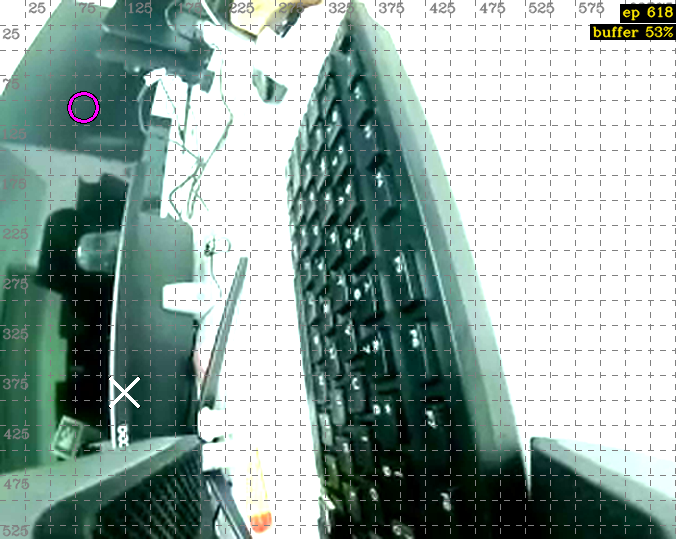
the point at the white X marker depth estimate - 26.0cm
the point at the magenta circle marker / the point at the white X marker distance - 70.5cm
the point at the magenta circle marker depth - 60.5cm
